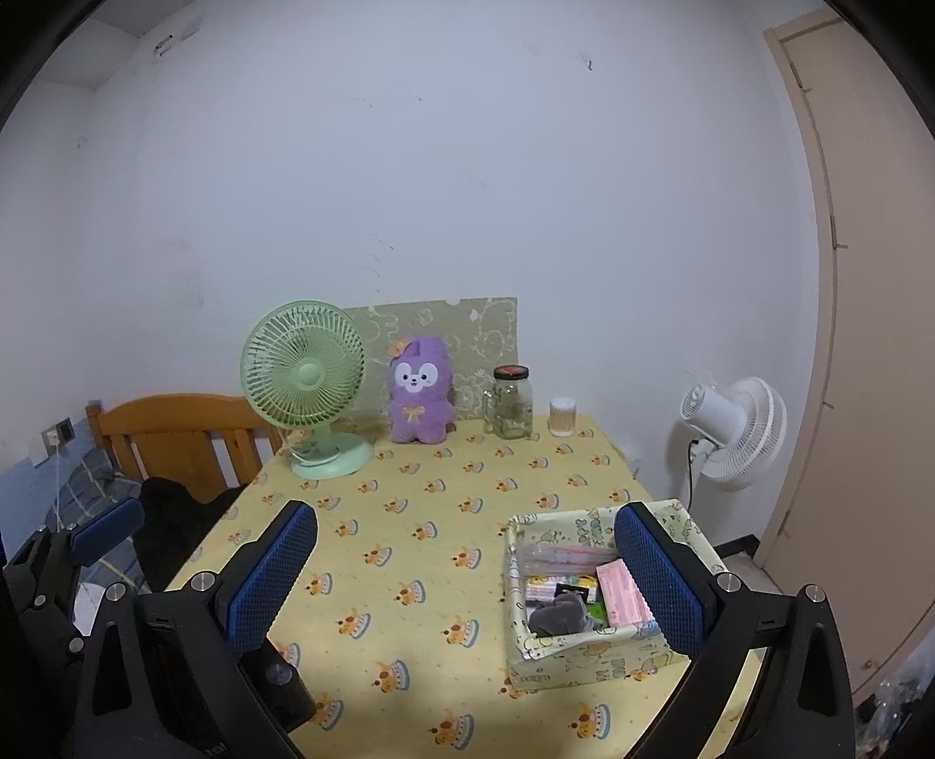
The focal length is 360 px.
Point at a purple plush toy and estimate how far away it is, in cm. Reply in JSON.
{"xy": [420, 372], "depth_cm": 73.0}
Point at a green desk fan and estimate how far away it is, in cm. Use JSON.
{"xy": [303, 357], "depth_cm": 51.2}
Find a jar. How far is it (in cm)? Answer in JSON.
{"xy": [508, 401], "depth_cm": 71.5}
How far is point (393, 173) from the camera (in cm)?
65.8
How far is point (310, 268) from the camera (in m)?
0.72
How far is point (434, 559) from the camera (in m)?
0.42
